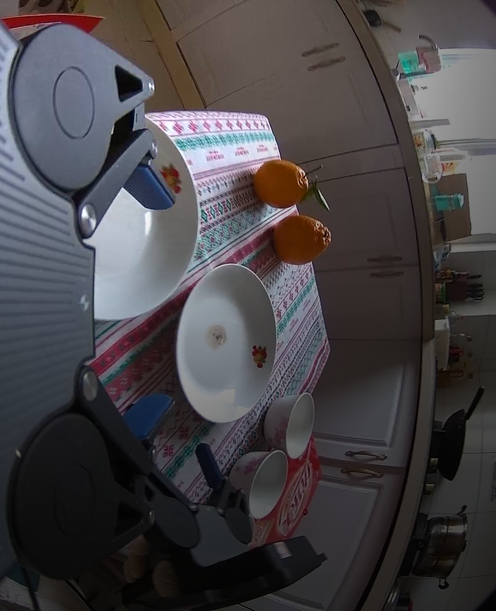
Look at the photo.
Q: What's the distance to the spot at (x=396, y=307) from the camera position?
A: 43.2 inches
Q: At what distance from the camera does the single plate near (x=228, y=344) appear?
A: 14.3 inches
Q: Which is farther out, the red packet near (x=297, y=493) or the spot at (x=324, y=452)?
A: The spot at (x=324, y=452)
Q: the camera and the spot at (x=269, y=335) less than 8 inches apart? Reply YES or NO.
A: NO
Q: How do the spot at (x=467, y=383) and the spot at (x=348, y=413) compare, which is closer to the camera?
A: The spot at (x=348, y=413)
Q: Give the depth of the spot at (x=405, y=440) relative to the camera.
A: 29.7 inches
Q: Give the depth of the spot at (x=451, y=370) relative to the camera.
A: 49.8 inches
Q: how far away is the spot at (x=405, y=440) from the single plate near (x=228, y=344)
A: 31.6 inches
